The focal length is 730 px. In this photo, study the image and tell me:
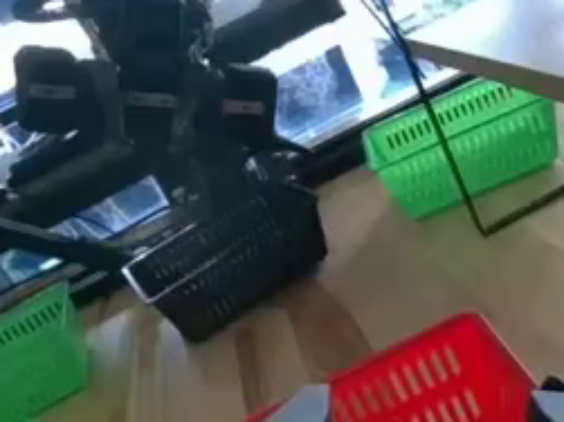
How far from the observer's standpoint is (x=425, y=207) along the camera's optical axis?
58.0cm

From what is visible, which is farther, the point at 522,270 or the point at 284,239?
the point at 284,239

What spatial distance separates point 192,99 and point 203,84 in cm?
1.7

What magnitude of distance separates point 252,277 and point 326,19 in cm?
70.1

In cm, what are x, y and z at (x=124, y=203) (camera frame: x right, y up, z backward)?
(-24.4, 0.9, -119.6)

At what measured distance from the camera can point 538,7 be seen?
389 millimetres

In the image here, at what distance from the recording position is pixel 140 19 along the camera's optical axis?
1.807 ft

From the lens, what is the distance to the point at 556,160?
0.564m

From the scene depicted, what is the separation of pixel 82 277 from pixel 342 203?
0.301 m

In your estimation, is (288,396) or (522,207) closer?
(288,396)

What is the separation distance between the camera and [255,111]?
59.3 centimetres

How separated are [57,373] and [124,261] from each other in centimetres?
19.7

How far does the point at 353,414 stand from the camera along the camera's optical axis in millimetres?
336

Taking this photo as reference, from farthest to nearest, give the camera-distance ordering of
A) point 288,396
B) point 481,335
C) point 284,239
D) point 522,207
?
point 284,239 → point 522,207 → point 288,396 → point 481,335

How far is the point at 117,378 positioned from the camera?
0.580 meters

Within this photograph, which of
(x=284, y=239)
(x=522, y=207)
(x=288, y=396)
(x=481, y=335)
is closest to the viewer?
(x=481, y=335)

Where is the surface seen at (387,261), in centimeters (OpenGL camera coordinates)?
(8.1, -3.8, -54.5)

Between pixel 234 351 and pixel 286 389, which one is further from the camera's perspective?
pixel 234 351

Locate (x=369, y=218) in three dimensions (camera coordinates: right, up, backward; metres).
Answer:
(0.077, -0.007, -0.632)

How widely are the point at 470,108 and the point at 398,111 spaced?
0.291 meters

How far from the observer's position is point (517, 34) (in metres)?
0.358

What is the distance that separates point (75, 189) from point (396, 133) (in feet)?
2.272

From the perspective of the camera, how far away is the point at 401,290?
0.494 meters
